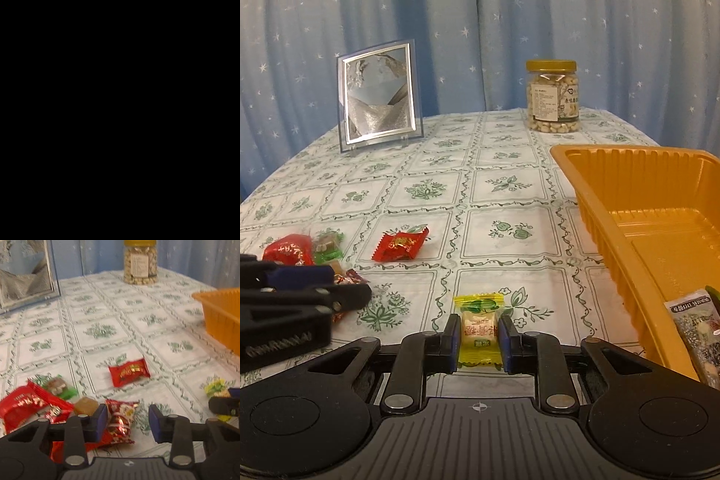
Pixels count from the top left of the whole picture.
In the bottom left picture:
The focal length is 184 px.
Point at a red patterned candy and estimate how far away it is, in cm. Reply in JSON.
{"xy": [121, 419], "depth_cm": 16.0}
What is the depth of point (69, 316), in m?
0.34
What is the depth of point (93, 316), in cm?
33.9
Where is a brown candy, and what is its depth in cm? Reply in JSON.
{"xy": [85, 406], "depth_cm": 17.3}
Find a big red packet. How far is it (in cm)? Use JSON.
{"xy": [20, 407], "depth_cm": 15.4}
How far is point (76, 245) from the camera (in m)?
0.56
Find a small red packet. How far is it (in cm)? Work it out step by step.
Position in the image: (129, 371)
Endpoints: (110, 377), (147, 367)
Size in the image = √((147 − 110)² + (377 − 367)²) = 38 px
Physical size ≈ 4.4 cm
Depth = focal length × physical size / size in the image = 184 × 4.4 / 38 = 21.3 cm
